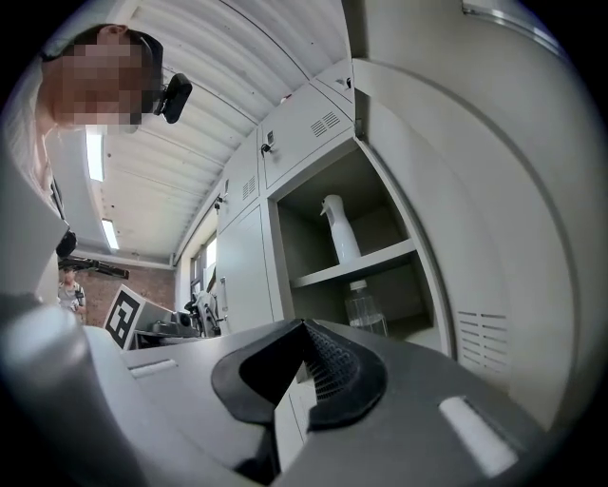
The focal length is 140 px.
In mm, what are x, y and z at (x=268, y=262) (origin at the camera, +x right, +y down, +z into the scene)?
(-78, 37, 304)

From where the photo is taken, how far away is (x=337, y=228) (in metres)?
0.341

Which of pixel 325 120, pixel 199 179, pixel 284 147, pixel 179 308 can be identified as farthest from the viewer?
pixel 179 308

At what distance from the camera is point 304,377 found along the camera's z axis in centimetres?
22.1

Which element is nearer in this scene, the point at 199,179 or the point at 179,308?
the point at 199,179

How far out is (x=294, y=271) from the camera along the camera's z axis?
360mm

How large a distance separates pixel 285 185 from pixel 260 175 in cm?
13.0

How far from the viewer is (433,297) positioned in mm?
130

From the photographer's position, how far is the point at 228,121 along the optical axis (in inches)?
44.77

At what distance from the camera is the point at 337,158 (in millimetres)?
269

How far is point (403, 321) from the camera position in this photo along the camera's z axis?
15.77 inches

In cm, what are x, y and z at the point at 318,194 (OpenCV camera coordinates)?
(4.0, -14.2, 38.7)

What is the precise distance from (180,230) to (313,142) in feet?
11.237

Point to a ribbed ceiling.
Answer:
(237, 57)

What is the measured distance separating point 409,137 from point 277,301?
0.321 m

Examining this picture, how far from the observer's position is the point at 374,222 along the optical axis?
553 mm

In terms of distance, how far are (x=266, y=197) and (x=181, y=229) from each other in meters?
3.248

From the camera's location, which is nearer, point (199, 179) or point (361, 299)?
point (361, 299)
